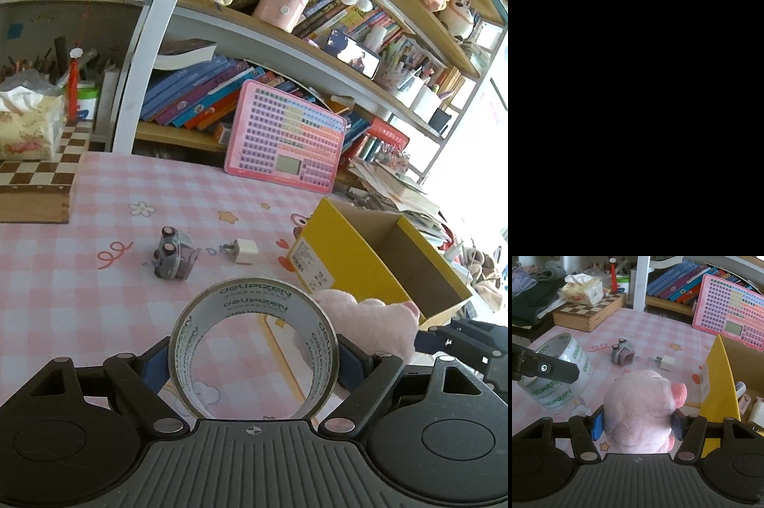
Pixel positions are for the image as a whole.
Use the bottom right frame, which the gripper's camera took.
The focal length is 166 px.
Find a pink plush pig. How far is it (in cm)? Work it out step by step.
Location: (640, 409)
Edge pixels: (603, 410), (673, 412)
Size in pixels = √((673 − 603)² + (412 − 410)²) = 70 px
Actual size ≈ 5.1 cm
Distance from the camera = focal length × actual size / size in pixels = 166 × 5.1 / 70 = 12.1 cm
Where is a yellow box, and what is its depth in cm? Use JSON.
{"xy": [720, 381], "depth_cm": 24.2}
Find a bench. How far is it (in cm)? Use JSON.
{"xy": [653, 321], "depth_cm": 56.4}
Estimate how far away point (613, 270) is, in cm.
56.7
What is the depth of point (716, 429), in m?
0.079
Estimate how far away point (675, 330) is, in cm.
53.2
